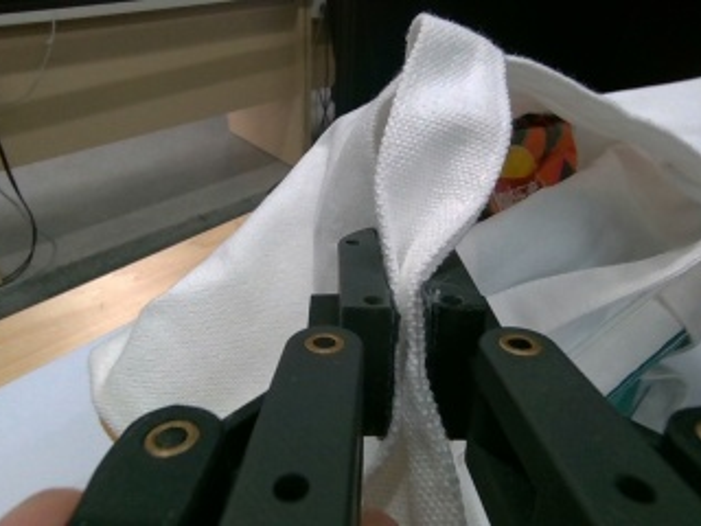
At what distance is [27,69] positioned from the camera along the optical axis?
3.902 feet

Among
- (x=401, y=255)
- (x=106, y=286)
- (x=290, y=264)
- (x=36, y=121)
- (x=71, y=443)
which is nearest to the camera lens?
(x=401, y=255)

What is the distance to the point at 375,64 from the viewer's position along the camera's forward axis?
4.754 feet

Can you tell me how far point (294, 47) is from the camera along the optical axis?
1.758 meters

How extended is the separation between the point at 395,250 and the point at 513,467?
0.043 meters

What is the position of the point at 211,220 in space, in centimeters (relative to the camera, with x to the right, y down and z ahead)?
(-51.5, -15.8, 175.3)

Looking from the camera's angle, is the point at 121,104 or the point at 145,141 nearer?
the point at 121,104

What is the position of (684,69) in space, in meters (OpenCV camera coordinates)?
(0.661, -0.384, 0.943)

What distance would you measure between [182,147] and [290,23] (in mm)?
826

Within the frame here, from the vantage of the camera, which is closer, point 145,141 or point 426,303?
point 426,303

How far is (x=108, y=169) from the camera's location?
6.595 ft

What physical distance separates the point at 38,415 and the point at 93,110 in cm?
129.0

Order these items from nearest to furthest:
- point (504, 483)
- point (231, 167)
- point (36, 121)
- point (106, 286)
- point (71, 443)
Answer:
point (504, 483) → point (71, 443) → point (106, 286) → point (36, 121) → point (231, 167)

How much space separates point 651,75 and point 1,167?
5.243ft

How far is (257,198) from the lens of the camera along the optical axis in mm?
1884

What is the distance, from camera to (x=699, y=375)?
353mm

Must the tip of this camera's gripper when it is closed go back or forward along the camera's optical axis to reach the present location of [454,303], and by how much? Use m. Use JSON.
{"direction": "back", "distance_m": 0.029}

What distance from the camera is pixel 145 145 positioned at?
2.197 metres

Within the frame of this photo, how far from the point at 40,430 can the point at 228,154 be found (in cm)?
199.9

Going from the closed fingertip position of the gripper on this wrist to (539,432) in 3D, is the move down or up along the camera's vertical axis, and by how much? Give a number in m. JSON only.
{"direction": "down", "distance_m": 0.018}

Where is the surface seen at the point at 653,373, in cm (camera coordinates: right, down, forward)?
(21.8, 7.9, 34.2)

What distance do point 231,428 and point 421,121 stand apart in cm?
6.4

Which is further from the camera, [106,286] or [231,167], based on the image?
[231,167]

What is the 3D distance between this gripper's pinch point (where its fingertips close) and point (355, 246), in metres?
0.015

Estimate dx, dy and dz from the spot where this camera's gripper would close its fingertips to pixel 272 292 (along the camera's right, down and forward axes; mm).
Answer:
(-36, 8, 55)

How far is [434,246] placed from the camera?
8.9 cm

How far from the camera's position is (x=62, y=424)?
0.304 meters
